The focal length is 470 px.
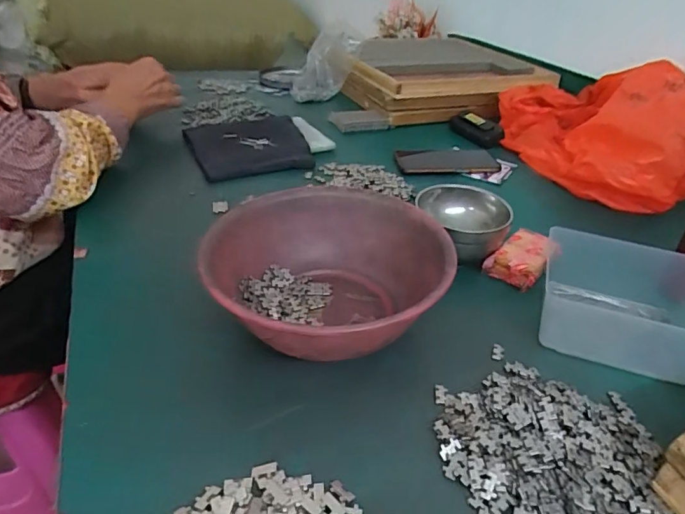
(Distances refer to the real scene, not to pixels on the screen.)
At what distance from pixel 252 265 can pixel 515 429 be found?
27.7 cm

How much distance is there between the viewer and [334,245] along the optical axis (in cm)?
50.8

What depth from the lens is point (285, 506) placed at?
0.984ft

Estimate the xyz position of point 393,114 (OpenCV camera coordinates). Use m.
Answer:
(0.099, -0.271, 0.897)

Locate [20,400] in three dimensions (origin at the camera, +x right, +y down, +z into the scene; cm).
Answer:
(-45.5, 20.4, 70.9)

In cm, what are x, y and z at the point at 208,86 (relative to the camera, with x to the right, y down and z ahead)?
(-31.5, -40.5, 114.9)

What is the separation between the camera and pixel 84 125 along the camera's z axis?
60.6cm

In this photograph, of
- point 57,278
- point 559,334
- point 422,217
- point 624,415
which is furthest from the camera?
point 57,278

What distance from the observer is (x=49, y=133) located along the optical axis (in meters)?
0.57

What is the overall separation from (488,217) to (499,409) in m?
0.25

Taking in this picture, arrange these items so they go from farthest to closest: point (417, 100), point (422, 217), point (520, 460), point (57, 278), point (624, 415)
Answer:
point (417, 100)
point (57, 278)
point (422, 217)
point (624, 415)
point (520, 460)

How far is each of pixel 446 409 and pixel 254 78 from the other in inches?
38.61

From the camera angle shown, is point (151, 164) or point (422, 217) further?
point (151, 164)

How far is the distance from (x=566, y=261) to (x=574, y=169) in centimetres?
21.6

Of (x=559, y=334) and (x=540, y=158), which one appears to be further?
(x=540, y=158)

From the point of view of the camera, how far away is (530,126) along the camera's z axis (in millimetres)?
830

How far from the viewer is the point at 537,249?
52.3cm

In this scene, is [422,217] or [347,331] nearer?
[347,331]

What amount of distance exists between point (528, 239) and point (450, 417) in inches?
10.29

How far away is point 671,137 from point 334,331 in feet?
1.77

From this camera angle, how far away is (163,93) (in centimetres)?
79.7

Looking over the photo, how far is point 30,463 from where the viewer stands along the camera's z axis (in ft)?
2.55

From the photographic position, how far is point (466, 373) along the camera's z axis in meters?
0.40
